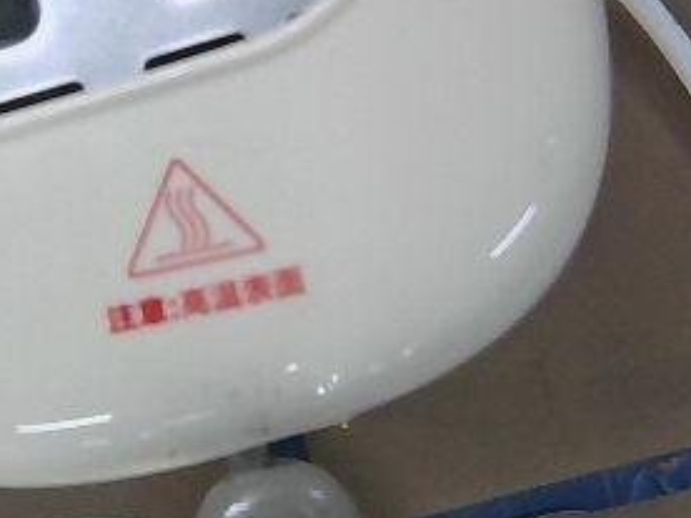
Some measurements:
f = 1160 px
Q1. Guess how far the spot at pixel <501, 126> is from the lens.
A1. 15 cm

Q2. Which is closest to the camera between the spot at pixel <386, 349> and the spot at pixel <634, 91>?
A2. The spot at pixel <386, 349>

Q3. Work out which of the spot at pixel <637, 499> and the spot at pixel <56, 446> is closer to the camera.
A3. The spot at pixel <56, 446>

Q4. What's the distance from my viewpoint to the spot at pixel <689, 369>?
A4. 30 cm

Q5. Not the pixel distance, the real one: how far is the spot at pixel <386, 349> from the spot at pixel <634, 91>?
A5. 17 cm

